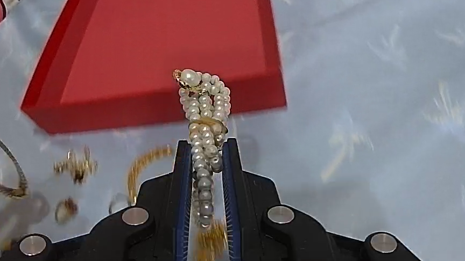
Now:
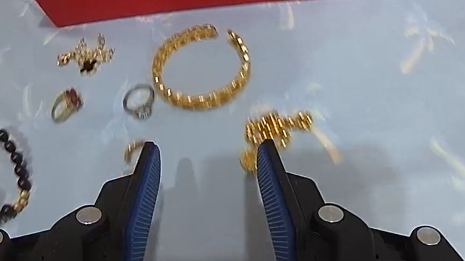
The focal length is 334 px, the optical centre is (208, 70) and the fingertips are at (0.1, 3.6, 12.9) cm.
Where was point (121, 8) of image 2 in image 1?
[100, 123]
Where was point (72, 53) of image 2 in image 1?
[65, 163]
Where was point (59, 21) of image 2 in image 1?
[50, 130]
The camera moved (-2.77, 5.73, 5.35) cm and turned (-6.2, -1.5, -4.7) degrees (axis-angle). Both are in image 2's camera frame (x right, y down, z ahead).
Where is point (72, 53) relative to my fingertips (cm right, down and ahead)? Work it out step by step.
Match in image 1: (65, 163)
Lens distortion: too large to triangulate
Depth ≈ 23.5 cm
Right of the camera ≈ -10.2 cm
Down from the camera ≈ -1.2 cm
From the fingertips = (right, down, depth) − fingertips = (-10.2, -1.2, 23.5) − (0.1, 3.6, 12.9) = (-10.3, -4.8, 10.6) cm
Between the fingers? no
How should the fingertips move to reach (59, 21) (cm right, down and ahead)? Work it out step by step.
Match in image 1: (50, 130)
Lens distortion: too large to triangulate
Depth ≈ 25.8 cm
Right of the camera ≈ -12.5 cm
Down from the camera ≈ -4.1 cm
From the fingertips = (right, down, depth) − fingertips = (-12.5, -4.1, 25.8) − (0.1, 3.6, 12.9) = (-12.6, -7.7, 12.9) cm
Between the fingers? no
